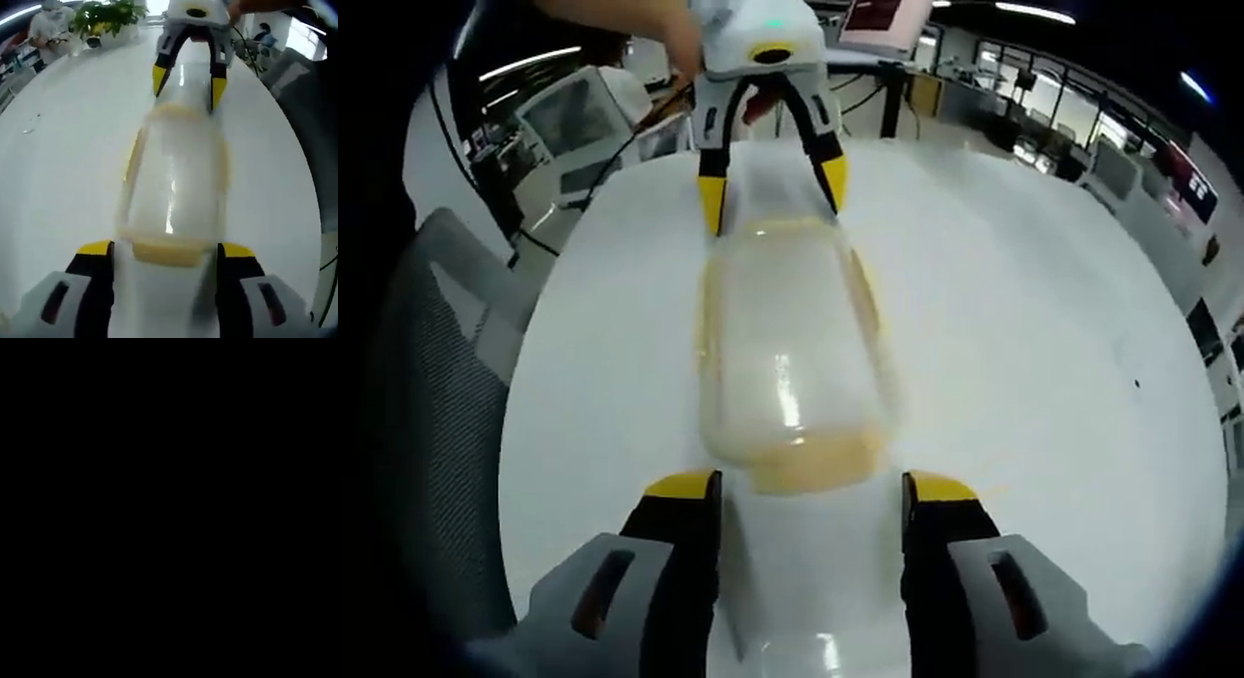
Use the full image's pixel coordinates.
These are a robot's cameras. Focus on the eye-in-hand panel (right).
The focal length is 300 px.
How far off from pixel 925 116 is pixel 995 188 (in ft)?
14.67

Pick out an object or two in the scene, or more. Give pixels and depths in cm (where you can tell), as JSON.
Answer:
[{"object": "grey chair", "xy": [440, 367]}, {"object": "container", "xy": [785, 339], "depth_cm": 18.4}, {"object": "laptop", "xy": [885, 17]}]

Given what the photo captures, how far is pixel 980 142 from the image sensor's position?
2.82 m

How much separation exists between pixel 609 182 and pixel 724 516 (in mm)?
464

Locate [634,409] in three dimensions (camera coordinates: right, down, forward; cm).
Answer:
(-10.1, 3.8, 15.7)

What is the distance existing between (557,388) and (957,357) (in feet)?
0.92

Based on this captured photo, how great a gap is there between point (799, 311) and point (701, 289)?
74mm

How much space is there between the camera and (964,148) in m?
2.55

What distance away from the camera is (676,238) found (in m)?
0.24

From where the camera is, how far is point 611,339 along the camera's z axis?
0.602ft

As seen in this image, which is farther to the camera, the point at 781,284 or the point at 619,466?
the point at 781,284

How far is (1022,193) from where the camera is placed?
352mm

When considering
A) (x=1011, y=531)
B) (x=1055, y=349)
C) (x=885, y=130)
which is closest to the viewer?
(x=1011, y=531)

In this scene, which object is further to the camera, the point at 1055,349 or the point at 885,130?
the point at 885,130

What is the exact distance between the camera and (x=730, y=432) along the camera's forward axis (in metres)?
0.15

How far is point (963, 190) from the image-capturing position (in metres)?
0.32

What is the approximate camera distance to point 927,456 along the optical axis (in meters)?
0.14

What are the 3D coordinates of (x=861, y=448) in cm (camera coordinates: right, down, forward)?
(3.0, 5.4, 14.8)
